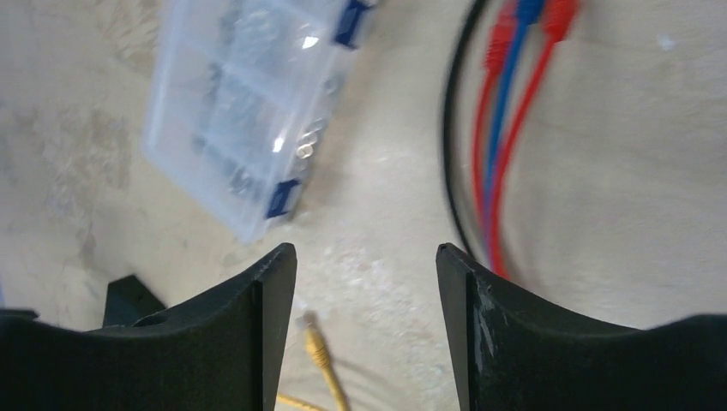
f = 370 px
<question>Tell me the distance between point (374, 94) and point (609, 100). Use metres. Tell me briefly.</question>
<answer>The real-world distance between point (374, 94) and point (609, 100) is approximately 0.133 m.</answer>
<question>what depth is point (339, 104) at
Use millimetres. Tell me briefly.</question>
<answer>In camera coordinates, point (339, 104) has a depth of 256 mm.</answer>
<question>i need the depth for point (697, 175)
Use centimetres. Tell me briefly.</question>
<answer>From where the picture was taken, point (697, 175) is about 17.4 cm away.</answer>
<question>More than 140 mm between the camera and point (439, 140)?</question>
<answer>Yes</answer>
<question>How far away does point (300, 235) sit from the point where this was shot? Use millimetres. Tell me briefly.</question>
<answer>The distance between the lens and point (300, 235) is 294 mm.</answer>
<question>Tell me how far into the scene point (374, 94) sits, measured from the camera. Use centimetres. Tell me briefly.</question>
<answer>The range from the camera to point (374, 94) is 24.3 cm.</answer>
